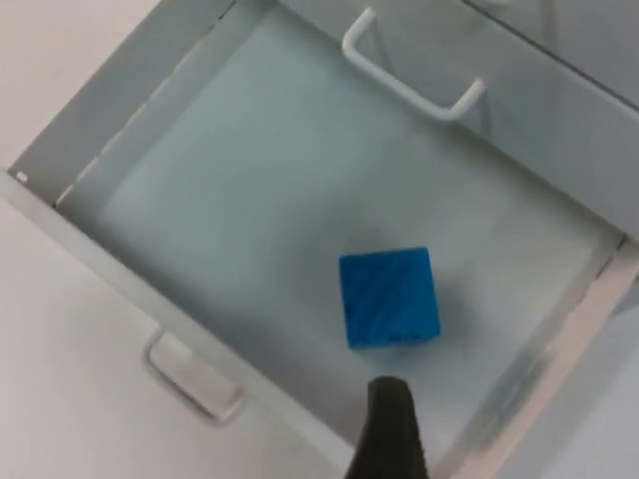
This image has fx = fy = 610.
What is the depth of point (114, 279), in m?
0.325
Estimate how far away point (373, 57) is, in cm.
31.5
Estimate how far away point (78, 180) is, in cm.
40.9
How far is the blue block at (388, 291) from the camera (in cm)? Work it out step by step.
True span ≈ 5.0 cm
Edges: (384, 252), (394, 344)
Span in pixels = √((394 − 384)² + (344 − 252)²) = 93 px
Distance from the camera = focal length × true span / span in pixels = 610 × 5.0 / 93 = 32.8 cm
